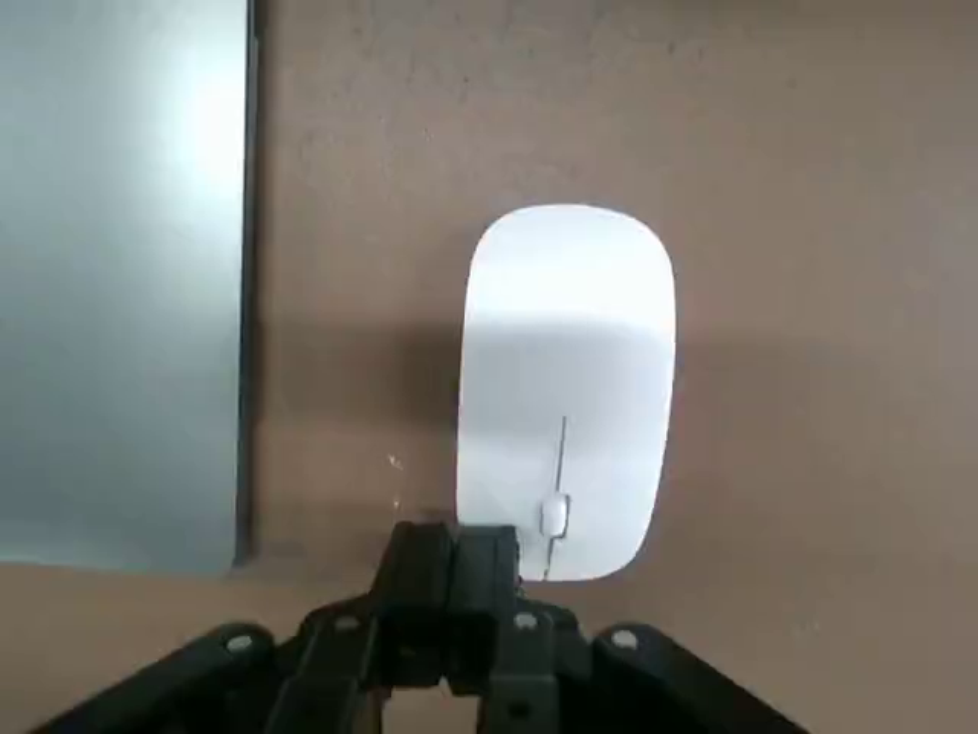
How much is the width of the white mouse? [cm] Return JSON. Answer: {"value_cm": 5.9}
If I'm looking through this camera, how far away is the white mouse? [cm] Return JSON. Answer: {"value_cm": 16.2}
